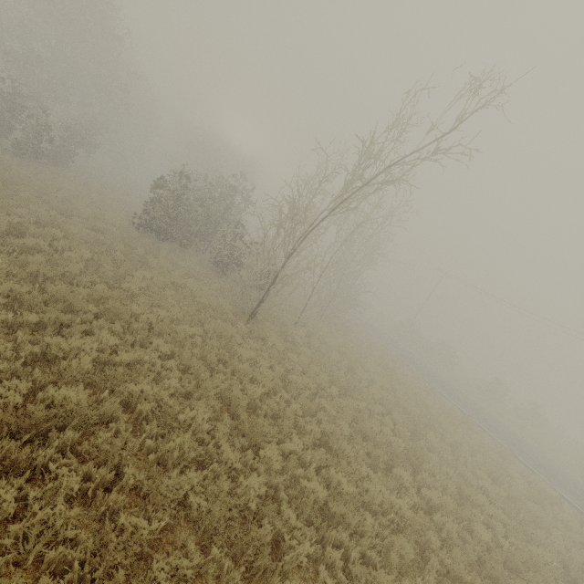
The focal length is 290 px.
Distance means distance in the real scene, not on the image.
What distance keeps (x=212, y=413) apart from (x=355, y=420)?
5603mm

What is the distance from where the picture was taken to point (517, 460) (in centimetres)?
1719

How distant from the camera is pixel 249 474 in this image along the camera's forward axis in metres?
5.72

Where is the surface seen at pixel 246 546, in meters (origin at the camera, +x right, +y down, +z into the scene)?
(-0.70, 3.96, 4.55)

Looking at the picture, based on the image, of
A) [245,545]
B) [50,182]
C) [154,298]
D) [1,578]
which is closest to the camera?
[1,578]

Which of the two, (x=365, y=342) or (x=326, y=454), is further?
(x=365, y=342)

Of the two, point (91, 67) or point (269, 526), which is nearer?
point (269, 526)

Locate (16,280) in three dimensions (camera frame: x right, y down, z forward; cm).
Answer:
(-750, -31, 796)

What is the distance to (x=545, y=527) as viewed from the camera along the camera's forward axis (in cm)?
1070

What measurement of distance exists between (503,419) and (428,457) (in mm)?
23155

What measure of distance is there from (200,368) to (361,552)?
550 centimetres

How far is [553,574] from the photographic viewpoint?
8188 mm

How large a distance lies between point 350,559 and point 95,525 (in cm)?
433

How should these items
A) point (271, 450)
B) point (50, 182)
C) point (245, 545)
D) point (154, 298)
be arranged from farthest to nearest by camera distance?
point (50, 182) > point (154, 298) > point (271, 450) > point (245, 545)

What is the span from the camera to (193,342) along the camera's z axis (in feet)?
31.9

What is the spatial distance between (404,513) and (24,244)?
14068 mm

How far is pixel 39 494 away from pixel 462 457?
48.8ft

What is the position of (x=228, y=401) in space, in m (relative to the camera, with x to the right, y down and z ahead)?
(-1.72, 2.96, 7.93)

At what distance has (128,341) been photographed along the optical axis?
791 cm

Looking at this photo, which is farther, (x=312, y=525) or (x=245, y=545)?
(x=312, y=525)

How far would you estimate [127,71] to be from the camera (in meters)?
31.1

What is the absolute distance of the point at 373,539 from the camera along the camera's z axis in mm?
6027
